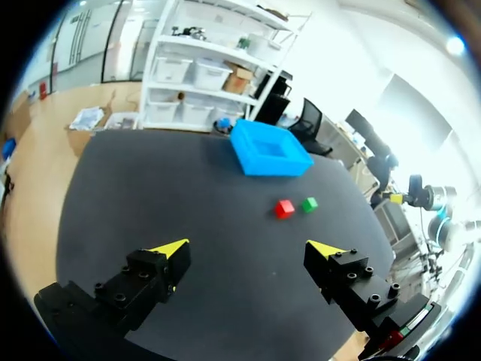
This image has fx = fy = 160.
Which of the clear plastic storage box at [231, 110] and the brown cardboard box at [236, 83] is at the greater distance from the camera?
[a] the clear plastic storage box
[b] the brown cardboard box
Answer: a
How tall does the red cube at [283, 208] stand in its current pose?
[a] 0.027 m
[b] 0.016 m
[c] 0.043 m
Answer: a
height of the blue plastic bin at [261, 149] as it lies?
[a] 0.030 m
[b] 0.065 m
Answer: b
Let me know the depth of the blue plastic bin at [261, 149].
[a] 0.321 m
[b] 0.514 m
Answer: b
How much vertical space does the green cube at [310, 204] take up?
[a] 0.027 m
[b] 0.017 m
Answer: a
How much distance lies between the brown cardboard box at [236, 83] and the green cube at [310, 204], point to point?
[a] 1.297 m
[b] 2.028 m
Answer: a
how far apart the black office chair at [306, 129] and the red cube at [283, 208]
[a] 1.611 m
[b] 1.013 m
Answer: a
